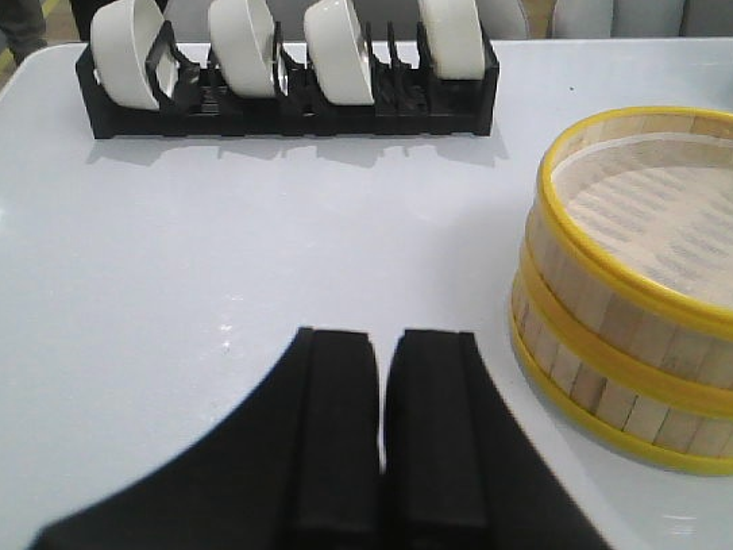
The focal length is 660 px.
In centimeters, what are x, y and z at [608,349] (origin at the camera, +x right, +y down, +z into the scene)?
(13.8, 4.2, 37.9)

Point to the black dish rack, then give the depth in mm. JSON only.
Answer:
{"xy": [290, 102], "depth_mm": 656}

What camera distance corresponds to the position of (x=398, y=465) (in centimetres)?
8.5

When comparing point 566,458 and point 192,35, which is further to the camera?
point 192,35

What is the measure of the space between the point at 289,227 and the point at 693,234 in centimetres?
31.5

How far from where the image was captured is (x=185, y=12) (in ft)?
2.767

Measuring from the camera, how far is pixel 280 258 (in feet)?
1.778

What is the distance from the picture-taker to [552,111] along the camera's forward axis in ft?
2.359

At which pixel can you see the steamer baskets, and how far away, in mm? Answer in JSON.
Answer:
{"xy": [667, 300], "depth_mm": 334}

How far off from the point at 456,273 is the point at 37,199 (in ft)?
1.236

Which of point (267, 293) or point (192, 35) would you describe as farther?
point (192, 35)

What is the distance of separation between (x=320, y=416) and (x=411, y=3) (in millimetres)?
931

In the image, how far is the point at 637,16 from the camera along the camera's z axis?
0.974 m

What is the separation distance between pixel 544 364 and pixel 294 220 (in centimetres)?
25.2

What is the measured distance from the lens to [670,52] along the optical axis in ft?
2.723

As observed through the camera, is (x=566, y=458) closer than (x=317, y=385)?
No

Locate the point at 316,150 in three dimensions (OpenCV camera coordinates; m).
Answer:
(-0.050, -0.125, 0.660)

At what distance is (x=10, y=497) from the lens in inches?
15.59

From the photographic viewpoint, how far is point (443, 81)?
2.203ft
